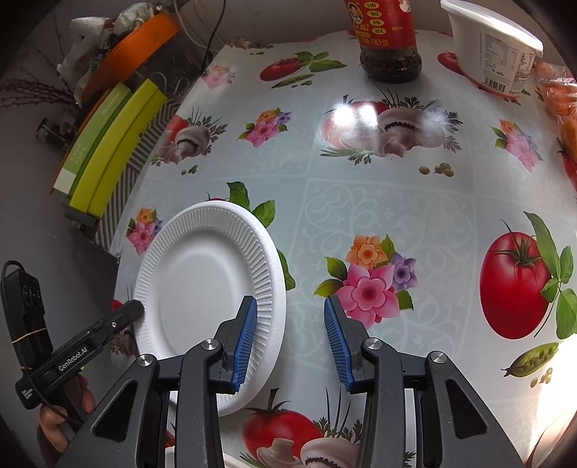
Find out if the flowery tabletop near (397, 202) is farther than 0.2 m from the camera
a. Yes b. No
b.
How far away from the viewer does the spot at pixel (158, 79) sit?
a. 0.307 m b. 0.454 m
a.
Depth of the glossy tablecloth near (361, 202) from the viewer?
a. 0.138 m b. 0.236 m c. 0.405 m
a.
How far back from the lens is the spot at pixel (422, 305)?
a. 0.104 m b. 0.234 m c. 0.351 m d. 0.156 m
a.
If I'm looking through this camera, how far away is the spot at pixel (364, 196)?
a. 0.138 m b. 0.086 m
a.
